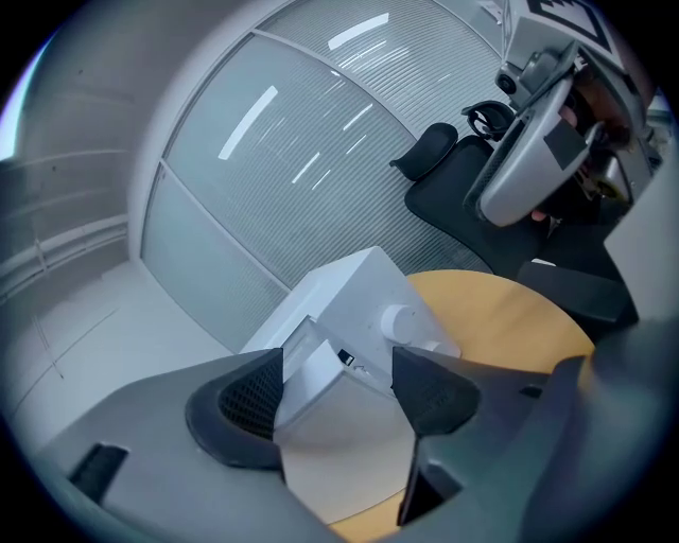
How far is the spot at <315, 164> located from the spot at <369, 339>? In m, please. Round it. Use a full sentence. The actual distance between the spot at <315, 164> and the spot at <369, 339> is close to 0.83 m.
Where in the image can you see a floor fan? I can't answer that: there isn't a floor fan in the photo.
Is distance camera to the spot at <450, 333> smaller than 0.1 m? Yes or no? No
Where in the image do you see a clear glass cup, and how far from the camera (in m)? This photo doesn't show any clear glass cup.
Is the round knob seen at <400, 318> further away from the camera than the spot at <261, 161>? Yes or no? No
